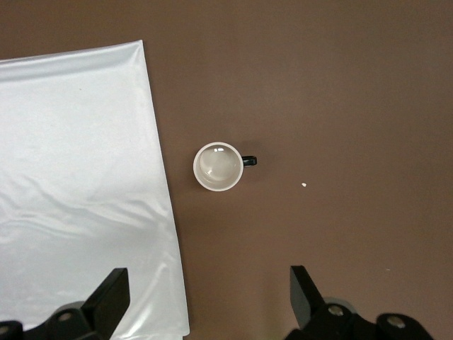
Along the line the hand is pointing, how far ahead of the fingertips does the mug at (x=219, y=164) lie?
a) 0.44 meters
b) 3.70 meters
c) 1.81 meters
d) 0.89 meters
a) 0.44 meters

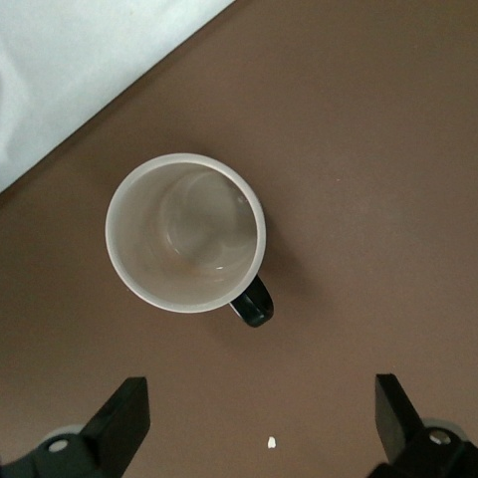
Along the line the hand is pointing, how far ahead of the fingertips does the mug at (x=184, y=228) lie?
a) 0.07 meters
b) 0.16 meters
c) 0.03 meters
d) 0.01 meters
b) 0.16 meters

